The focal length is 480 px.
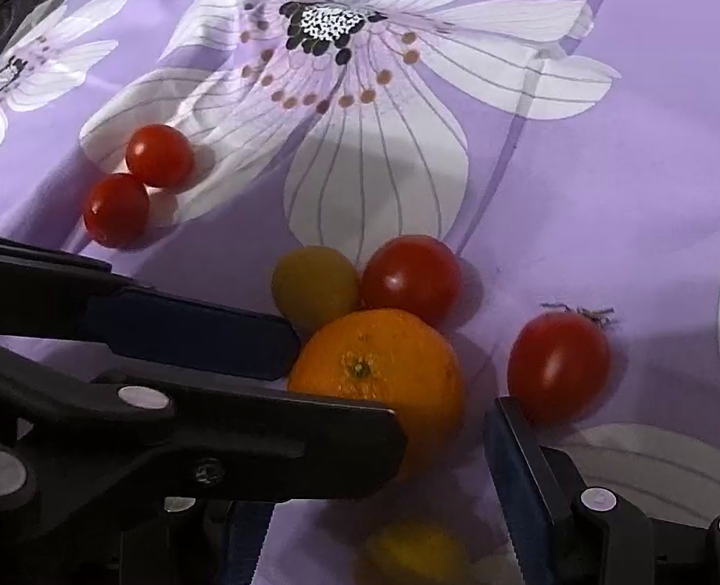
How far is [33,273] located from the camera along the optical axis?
0.098m

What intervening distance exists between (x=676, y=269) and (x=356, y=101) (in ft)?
0.441

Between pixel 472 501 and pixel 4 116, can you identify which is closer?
pixel 472 501

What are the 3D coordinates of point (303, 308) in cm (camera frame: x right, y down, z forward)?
(-1.5, 0.4, 13.1)

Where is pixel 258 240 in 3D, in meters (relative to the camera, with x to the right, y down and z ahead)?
(-0.036, -0.018, 0.167)

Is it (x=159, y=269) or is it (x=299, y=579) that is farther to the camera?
(x=159, y=269)

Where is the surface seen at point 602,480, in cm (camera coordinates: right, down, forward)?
(6.2, 4.9, 10.6)

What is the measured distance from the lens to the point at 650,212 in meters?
0.132

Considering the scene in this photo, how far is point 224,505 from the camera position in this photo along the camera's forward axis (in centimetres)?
7.5

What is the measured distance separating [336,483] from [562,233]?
109 mm

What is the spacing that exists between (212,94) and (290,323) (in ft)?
0.428

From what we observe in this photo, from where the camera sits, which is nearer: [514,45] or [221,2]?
[514,45]

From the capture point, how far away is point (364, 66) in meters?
0.180

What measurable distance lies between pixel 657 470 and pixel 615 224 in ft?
0.255

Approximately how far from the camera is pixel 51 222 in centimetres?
16.6

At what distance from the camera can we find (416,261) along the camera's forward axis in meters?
0.128

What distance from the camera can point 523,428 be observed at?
0.094 m

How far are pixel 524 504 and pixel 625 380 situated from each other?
0.193 feet

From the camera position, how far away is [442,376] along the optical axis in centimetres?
10.1

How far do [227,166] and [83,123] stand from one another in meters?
0.115

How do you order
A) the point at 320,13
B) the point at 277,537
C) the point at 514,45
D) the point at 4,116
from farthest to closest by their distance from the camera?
the point at 4,116 → the point at 320,13 → the point at 514,45 → the point at 277,537

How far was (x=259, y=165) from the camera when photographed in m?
0.184

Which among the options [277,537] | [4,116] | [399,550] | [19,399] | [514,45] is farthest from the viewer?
[4,116]
